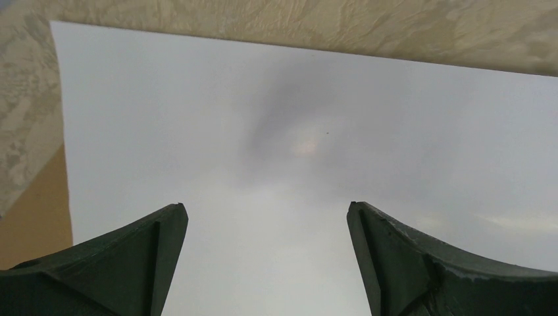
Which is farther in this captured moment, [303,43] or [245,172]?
[245,172]

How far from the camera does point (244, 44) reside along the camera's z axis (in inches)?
8.06

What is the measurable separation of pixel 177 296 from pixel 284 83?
22.5 cm

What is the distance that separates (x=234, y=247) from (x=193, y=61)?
0.157 metres

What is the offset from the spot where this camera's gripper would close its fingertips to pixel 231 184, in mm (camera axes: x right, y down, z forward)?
(-35, -5, 85)

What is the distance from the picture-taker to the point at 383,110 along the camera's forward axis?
0.654 feet

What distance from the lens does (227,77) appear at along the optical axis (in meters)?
0.213

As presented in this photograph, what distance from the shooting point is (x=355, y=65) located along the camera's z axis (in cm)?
19.6

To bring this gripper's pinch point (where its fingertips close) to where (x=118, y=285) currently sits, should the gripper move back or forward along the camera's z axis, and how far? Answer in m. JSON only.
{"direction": "back", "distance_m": 0.060}

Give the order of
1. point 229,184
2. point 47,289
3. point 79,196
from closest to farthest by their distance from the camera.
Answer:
point 47,289 < point 229,184 < point 79,196

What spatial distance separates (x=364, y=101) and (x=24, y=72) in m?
0.286

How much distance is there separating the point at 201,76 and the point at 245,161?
0.073 metres

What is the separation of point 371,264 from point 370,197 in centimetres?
9.7

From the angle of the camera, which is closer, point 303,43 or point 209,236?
point 303,43

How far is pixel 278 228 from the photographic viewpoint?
236mm

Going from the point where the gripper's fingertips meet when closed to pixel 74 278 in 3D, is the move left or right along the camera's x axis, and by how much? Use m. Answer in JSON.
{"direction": "left", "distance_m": 0.045}

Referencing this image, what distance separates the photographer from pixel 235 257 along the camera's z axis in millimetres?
251

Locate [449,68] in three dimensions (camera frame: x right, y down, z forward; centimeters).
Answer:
(11.0, -6.2, 18.6)

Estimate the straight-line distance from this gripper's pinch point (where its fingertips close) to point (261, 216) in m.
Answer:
0.091

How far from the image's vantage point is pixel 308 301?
0.815 ft

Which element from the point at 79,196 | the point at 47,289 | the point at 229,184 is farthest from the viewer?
the point at 79,196

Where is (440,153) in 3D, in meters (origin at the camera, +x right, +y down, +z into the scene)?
(0.111, -0.005, 0.199)

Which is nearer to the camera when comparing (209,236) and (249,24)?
(249,24)

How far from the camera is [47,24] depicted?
22.7cm

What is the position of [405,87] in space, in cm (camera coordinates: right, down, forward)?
(8.4, -5.0, 19.4)

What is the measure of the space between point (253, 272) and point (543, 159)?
0.770 feet

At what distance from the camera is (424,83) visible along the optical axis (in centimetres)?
19.1
